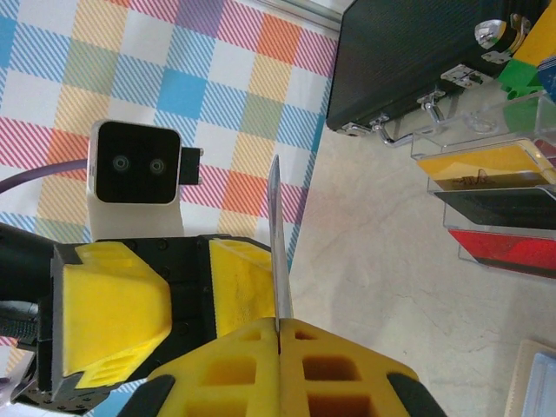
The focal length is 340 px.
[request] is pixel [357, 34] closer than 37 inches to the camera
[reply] Yes
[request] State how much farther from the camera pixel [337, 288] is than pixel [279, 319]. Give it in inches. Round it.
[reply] Approx. 17 inches
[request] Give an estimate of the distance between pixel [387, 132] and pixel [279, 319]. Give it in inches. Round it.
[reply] Approx. 17 inches
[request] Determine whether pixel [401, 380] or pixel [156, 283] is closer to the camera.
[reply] Pixel [401, 380]
